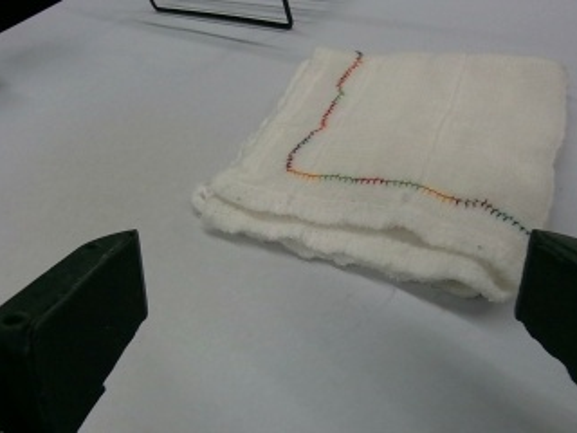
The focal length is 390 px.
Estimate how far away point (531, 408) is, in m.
0.116
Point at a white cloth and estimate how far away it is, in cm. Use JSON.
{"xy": [390, 175], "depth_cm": 16.8}
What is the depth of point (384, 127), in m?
0.187
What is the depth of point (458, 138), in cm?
17.1
